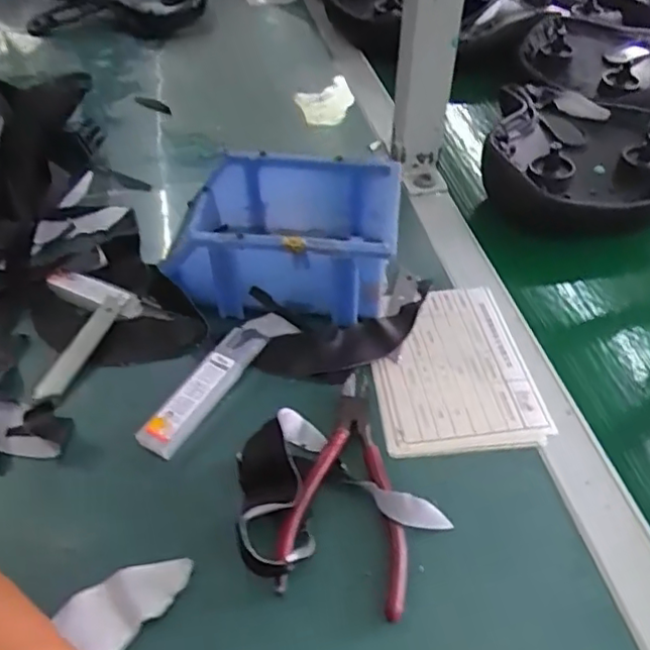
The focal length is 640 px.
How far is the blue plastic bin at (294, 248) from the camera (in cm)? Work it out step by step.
Edges: (167, 252), (396, 252)
Physical size ≈ 18.0 cm
Size in pixels = 396 − 167 = 229 px
Depth = focal length × physical size ÷ size in pixels = 640 × 18.0 ÷ 229 = 50.3 cm
